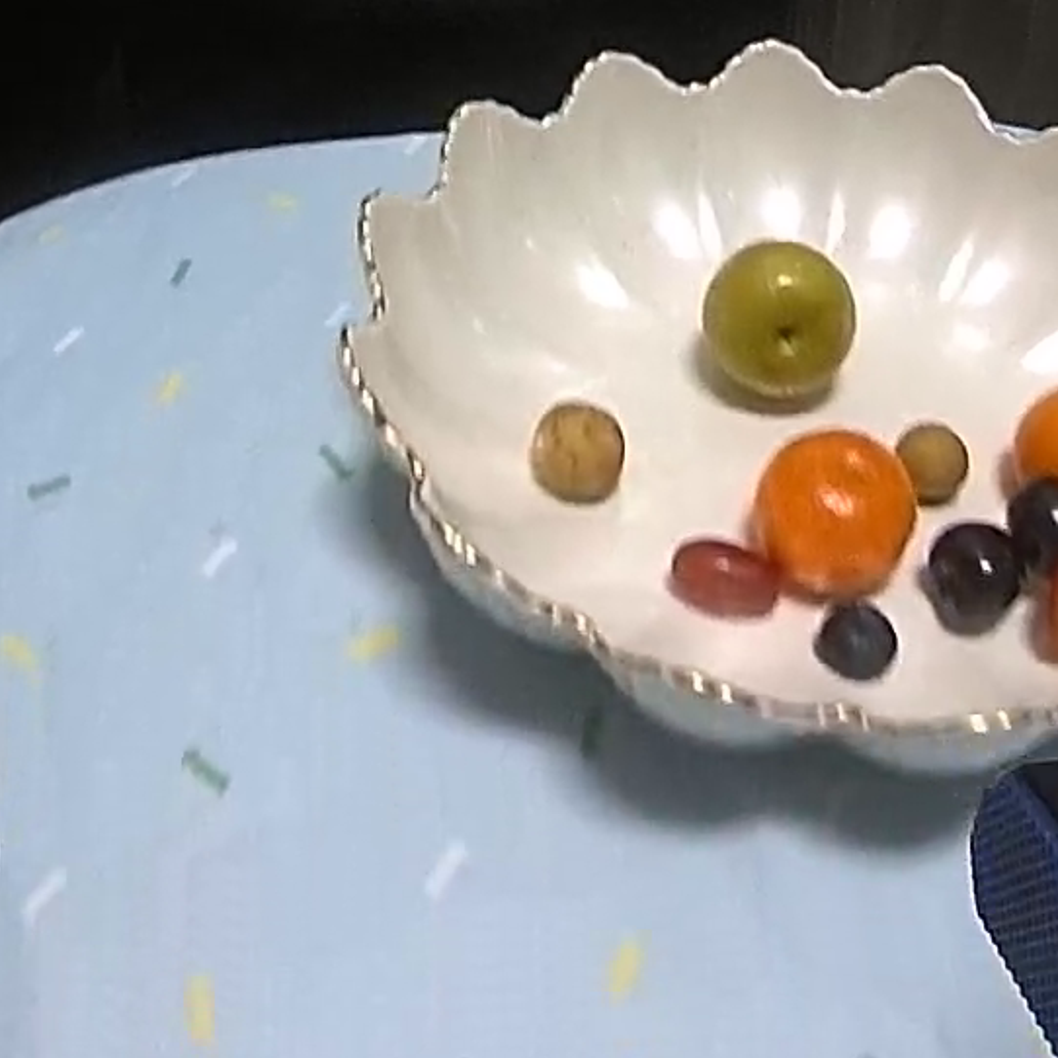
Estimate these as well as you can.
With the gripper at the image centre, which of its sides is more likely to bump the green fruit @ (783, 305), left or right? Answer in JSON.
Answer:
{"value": "right"}
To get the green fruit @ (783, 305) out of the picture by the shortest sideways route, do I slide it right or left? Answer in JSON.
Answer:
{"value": "right"}
